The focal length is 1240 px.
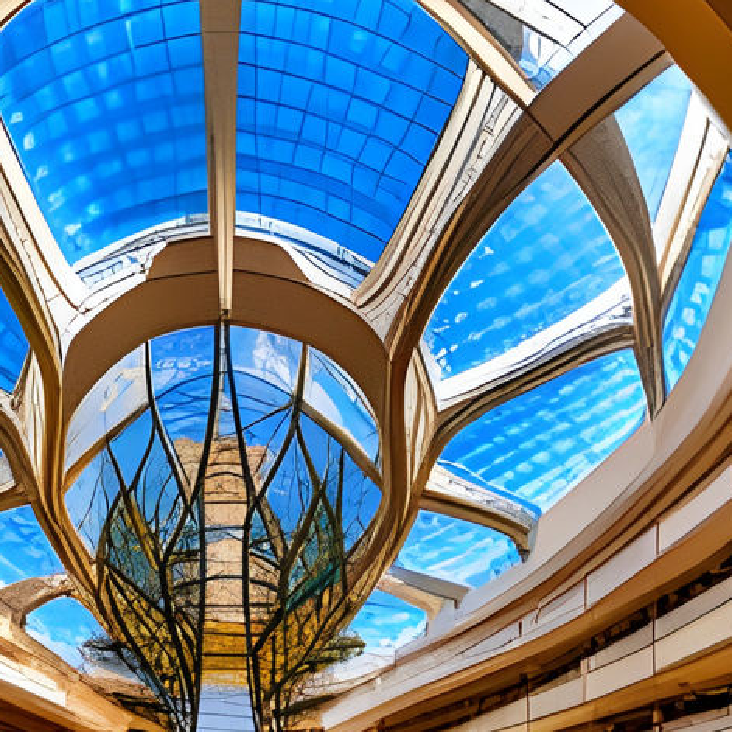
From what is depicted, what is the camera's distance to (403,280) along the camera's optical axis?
20354 millimetres

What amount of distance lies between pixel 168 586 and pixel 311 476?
9258 millimetres

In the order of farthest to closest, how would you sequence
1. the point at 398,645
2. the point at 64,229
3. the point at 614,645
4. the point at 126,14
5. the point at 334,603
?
1. the point at 398,645
2. the point at 334,603
3. the point at 614,645
4. the point at 64,229
5. the point at 126,14

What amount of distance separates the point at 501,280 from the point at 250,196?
4.42 metres

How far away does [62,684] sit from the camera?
41.9 meters

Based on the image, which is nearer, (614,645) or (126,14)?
(126,14)

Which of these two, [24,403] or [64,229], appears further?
[24,403]

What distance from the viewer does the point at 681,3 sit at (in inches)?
356

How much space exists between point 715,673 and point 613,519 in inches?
165

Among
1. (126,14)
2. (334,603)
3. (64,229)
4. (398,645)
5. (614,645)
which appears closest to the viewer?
(126,14)

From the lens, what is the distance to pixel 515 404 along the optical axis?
26.1m

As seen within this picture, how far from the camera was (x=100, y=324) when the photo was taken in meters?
22.4

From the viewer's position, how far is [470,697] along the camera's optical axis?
35.1 meters

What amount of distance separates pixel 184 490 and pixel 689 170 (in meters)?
21.5

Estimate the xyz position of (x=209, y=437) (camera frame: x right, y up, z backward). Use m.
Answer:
(-4.13, -1.88, -32.38)

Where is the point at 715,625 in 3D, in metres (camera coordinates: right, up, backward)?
(4.79, -3.61, -17.61)

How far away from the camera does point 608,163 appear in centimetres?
1659

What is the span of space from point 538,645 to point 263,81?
1474cm

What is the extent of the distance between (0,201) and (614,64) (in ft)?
27.0

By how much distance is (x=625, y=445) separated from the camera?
894 inches

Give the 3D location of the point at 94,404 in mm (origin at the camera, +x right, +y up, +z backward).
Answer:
(-5858, -831, -26364)

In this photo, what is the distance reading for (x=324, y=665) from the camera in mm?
47667

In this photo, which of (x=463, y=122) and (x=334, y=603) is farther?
(x=334, y=603)
